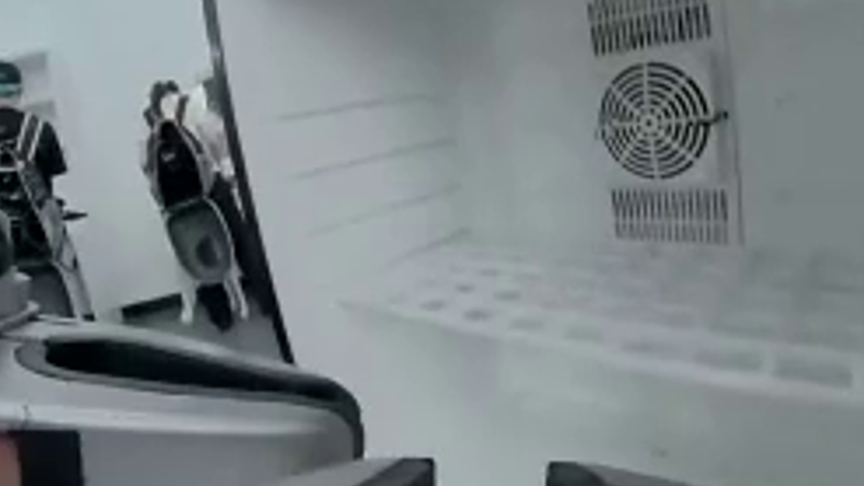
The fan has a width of 79mm.
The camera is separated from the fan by 340mm.
